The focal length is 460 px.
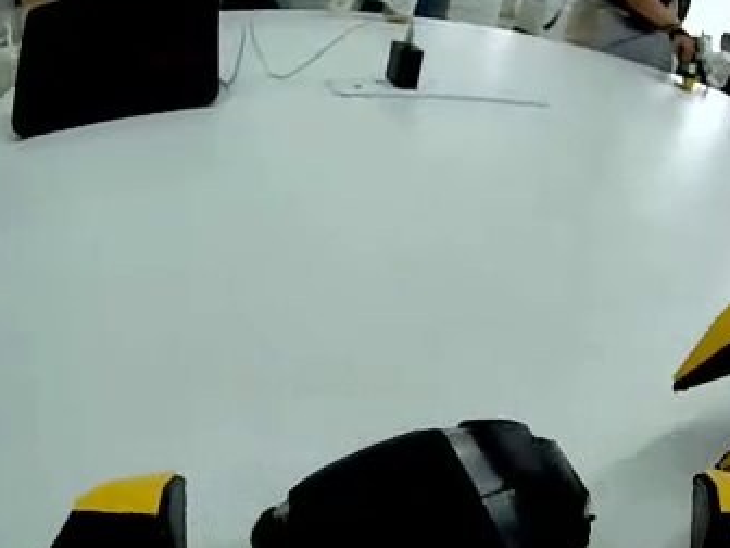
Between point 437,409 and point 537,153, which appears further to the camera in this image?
point 537,153

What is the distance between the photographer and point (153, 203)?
0.997 feet

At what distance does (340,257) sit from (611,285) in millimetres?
185

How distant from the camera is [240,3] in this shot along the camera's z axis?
0.978m

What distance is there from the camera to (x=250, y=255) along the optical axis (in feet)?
0.891

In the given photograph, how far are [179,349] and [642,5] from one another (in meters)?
1.651

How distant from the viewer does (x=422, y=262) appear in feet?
0.933

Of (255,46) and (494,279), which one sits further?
(255,46)

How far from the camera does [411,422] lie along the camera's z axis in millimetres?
197

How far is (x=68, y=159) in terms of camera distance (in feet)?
1.123

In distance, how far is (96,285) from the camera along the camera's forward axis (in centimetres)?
23.8

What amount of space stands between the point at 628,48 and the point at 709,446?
1.617 meters

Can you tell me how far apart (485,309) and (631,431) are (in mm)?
107

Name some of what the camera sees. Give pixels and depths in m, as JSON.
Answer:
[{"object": "tape measure", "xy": [422, 546], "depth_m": 0.075}]

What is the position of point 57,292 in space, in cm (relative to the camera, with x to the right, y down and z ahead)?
(-18.5, 1.1, 22.9)

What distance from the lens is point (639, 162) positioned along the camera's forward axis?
19.12 inches

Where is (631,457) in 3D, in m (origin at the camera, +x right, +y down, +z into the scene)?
(0.125, 0.091, 0.183)
